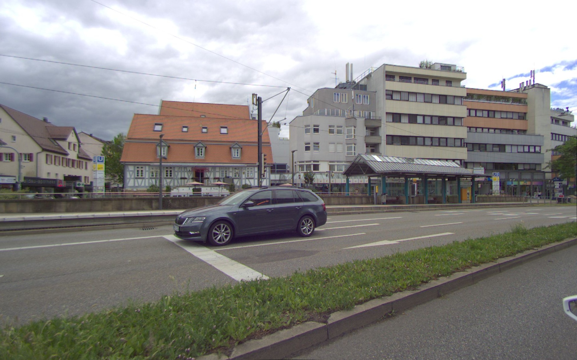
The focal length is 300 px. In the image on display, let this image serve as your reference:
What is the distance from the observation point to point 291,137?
176 ft

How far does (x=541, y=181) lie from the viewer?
66041mm

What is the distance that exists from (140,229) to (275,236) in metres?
5.77

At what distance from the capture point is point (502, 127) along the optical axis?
221 feet

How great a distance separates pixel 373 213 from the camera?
1672cm

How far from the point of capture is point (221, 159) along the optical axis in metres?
38.2

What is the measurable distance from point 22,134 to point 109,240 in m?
49.6

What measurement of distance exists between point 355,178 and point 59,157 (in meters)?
49.4

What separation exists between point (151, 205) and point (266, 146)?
83.4 ft

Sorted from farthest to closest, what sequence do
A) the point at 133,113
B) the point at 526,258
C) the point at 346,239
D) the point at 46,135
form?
the point at 46,135
the point at 133,113
the point at 346,239
the point at 526,258

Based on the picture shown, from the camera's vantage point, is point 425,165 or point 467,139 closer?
point 425,165

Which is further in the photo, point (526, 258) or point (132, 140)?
point (132, 140)

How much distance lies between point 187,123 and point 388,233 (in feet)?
125

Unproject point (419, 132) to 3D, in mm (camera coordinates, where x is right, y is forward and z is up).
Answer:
(23212, 53419, 8622)

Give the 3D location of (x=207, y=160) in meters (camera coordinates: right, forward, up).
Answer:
(-10.63, 37.59, 2.63)

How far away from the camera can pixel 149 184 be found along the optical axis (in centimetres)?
3276

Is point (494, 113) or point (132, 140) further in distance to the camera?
point (494, 113)

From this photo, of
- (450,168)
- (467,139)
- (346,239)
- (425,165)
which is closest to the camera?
(346,239)

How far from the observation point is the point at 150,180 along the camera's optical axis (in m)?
36.1

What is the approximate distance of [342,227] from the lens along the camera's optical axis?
10.7 meters

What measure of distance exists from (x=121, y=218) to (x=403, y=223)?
42.2ft

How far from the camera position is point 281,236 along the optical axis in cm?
886

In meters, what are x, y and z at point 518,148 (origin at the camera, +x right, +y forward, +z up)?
(50.18, 65.14, 7.06)
